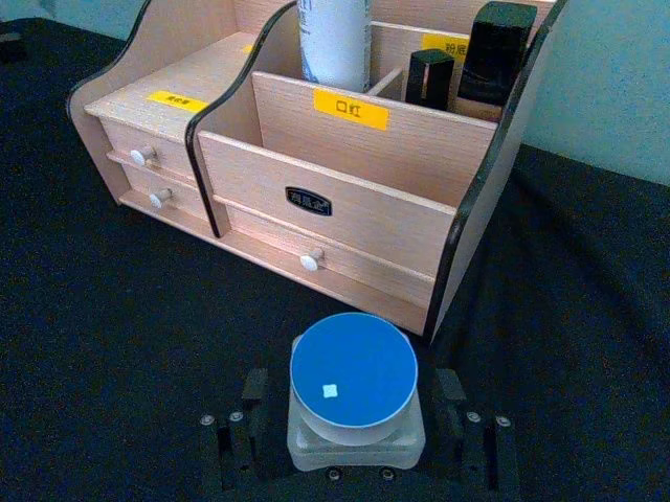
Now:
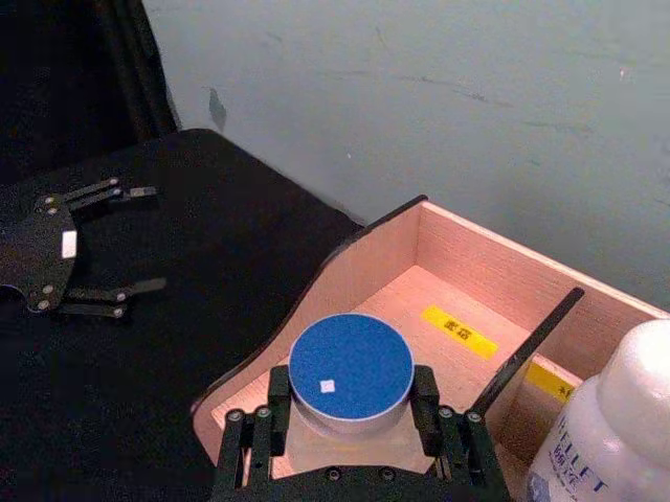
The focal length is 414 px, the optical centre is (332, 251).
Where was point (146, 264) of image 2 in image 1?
[0, 112]
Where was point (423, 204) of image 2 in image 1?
out of view
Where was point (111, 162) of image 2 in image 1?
out of view
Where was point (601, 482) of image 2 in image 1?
out of view
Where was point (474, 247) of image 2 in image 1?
out of view
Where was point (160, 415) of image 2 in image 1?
[47, 188]
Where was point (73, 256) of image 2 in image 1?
out of view
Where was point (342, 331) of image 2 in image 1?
moved
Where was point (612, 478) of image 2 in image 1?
out of view
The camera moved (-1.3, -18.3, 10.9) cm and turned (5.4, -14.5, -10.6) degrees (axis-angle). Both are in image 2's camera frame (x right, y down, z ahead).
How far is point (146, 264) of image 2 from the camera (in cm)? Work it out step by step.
Same point in image 1: (0, 112)
Lens distortion: small
Without the rotation = (0, 112) rotated by (-5.4, 14.5, 10.6) degrees = (173, 130)
Parallax in y = 130 − 264 = -134 px
Pixels from centre = 130 − 251 = -121 px
Depth = (focal length × move down − pixels from centre × move ahead) ÷ parallax = (414 × (-18.3) − (-121) × 10.9) ÷ (-134) = (-7576.2 − (-1318.9)) ÷ (-134) = -6257.3 ÷ (-134) = 46.7 cm
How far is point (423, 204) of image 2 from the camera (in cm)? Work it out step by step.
Same point in image 1: out of view, so can't triangulate
Estimated depth ≈ 27.1 cm
